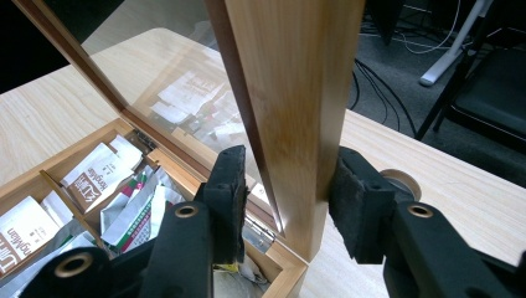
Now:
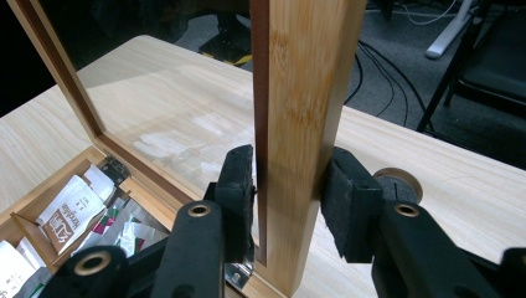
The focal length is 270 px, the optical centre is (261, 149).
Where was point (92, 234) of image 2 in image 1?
[121, 195]
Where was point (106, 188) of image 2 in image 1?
[133, 156]
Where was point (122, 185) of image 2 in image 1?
[150, 155]
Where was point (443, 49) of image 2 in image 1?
[436, 78]
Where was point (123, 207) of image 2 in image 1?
[152, 174]
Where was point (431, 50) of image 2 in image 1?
[424, 77]
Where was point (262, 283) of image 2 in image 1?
[284, 248]
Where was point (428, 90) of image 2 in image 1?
[420, 114]
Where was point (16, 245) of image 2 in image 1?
[40, 202]
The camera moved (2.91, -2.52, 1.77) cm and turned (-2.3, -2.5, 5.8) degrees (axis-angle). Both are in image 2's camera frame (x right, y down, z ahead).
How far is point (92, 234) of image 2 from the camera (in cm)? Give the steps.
Same point in image 1: (121, 195)
Lens distortion: small
With the camera's turn undone = (121, 195) rotated by (2.3, 2.5, -5.8) degrees = (141, 196)
Disparity in x = 141 − 92 = 49 px
Pixels from centre = 141 − 261 = -120 px
Depth = (focal length × move right − pixels from centre × move ahead) / disparity = (270 × 2.91 − (-120) × 1.77) / 49 = (785.7 − (-212.4)) / 49 = 998.1 / 49 = 20.4 cm
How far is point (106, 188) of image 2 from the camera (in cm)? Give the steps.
Same point in image 1: (133, 156)
Lens distortion: small
With the camera's turn undone = (133, 156) rotated by (2.3, 2.5, -5.8) degrees = (148, 157)
Disparity in x = 148 − 106 = 42 px
Pixels from centre = 148 − 261 = -113 px
Depth = (focal length × move right − pixels from centre × move ahead) / disparity = (270 × 2.91 − (-113) × 1.77) / 42 = (785.7 − (-200.01)) / 42 = 985.71 / 42 = 23.5 cm
